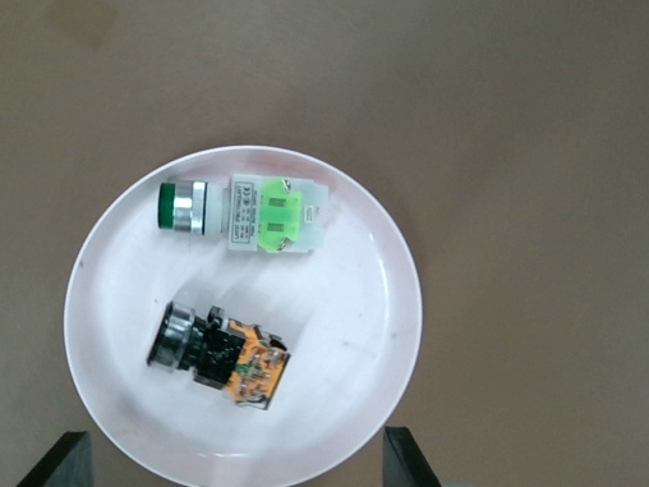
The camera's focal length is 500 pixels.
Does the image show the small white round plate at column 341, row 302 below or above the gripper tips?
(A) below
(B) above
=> (B) above
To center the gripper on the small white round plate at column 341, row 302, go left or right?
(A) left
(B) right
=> (B) right
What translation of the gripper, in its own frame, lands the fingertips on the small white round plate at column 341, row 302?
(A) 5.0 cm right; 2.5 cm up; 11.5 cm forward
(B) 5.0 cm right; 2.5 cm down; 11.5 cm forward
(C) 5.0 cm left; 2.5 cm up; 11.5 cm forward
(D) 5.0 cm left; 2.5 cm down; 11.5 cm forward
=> (A) 5.0 cm right; 2.5 cm up; 11.5 cm forward
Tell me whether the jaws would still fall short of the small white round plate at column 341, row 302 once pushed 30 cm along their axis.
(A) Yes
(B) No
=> (B) No
